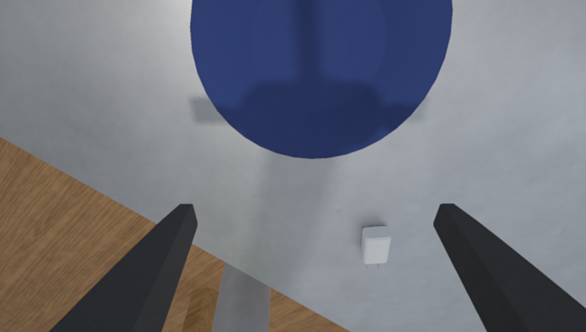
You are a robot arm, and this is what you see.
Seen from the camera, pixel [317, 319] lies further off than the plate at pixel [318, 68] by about 151.6 centimetres.
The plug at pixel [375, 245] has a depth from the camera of 29.4 centimetres.
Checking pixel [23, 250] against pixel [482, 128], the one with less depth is pixel [482, 128].
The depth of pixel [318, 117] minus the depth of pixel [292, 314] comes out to -145.8 centimetres.
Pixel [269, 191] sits 27.4 centimetres from the camera.
